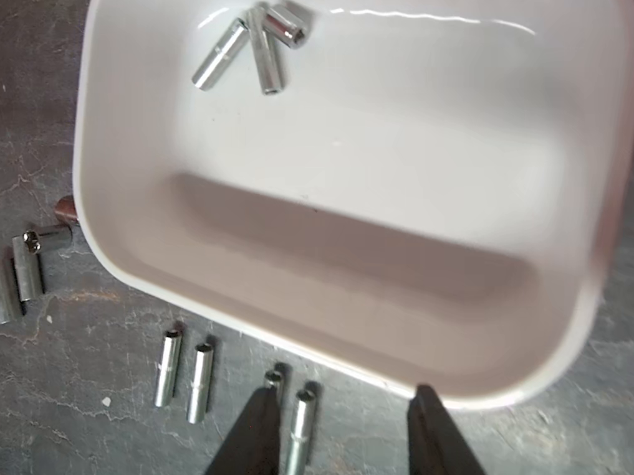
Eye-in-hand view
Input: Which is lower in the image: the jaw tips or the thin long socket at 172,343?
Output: The jaw tips are lower in the image.
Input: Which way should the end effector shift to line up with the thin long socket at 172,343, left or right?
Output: The thin long socket at 172,343? left.
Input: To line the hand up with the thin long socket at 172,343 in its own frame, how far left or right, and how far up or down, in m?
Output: Aligning the claw with the thin long socket at 172,343 in the gripper's own frame takes 0.111 m left and 0.130 m down.
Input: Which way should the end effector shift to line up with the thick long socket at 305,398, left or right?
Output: The thick long socket at 305,398? left.
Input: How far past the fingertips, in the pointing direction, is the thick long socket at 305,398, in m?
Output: 0.103 m ahead.
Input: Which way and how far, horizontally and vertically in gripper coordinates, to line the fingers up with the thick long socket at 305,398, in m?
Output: It's 0.020 m left and 0.129 m down in the gripper's frame.
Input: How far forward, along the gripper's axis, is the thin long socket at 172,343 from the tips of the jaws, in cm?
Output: Approx. 14.0 cm.
